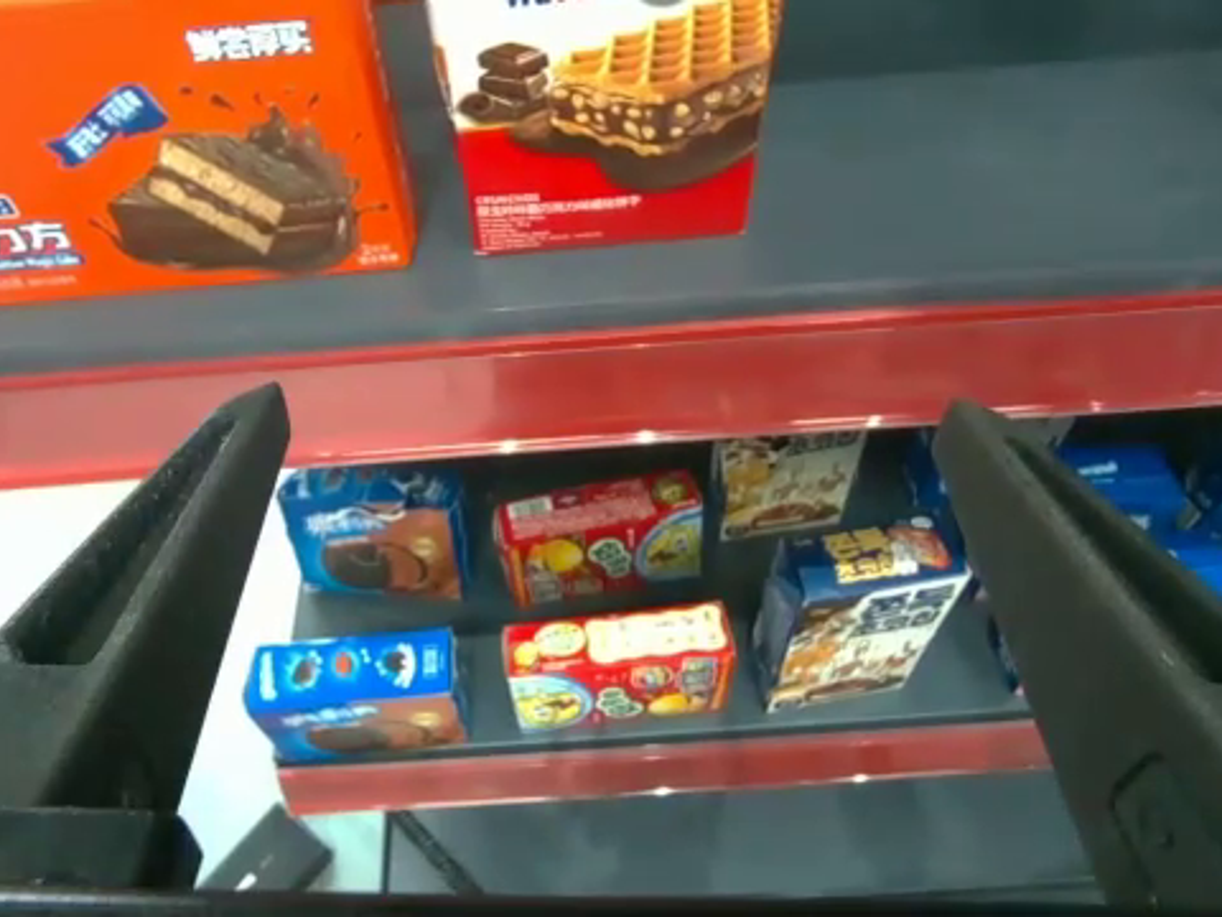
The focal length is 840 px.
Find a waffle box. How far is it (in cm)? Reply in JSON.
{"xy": [604, 90], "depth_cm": 23.3}
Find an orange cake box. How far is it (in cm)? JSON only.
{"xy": [77, 149], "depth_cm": 23.2}
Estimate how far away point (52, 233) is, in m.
0.253
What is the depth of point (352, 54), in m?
0.217
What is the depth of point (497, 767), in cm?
55.8
